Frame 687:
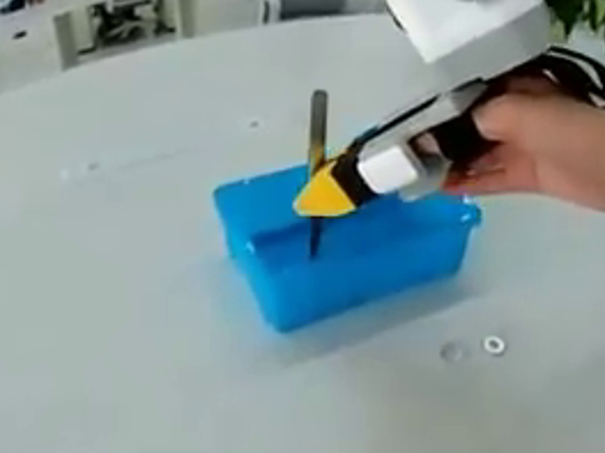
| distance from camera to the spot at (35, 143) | 62.5 centimeters |
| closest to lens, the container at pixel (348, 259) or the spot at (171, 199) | The container at pixel (348, 259) |
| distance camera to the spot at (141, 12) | 394.5 centimeters |
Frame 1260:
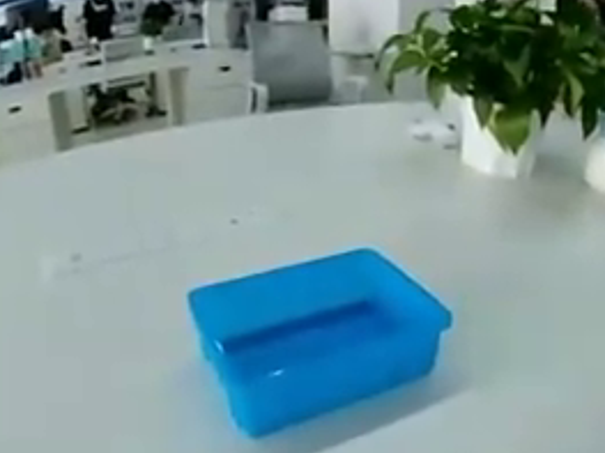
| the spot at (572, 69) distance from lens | 60.4 centimeters |
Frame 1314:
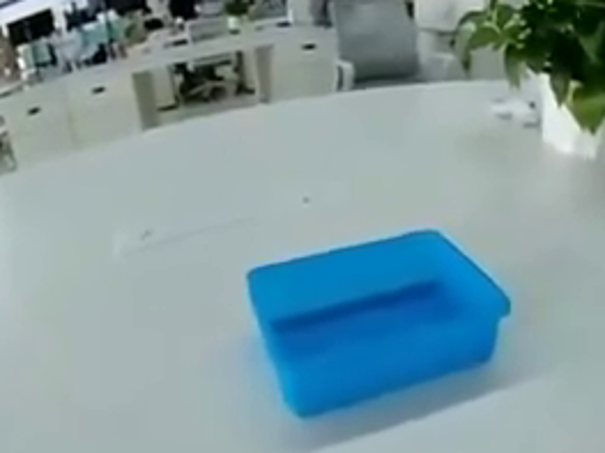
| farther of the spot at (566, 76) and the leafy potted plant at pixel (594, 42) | The spot at (566, 76) |
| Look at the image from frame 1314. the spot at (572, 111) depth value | 62.5 centimeters |
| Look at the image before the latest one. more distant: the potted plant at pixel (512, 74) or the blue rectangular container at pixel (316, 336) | The potted plant |
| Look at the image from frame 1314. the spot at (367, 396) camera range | 31.6 centimeters |
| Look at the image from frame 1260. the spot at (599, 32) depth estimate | 60.5 centimeters |
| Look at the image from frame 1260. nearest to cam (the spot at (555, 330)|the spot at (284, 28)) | The spot at (555, 330) |
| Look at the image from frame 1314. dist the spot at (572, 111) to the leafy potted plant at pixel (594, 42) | 13.6 centimeters |
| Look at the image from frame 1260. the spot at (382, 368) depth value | 32.9 centimeters |
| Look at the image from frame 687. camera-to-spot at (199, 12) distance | 240.7 centimeters |
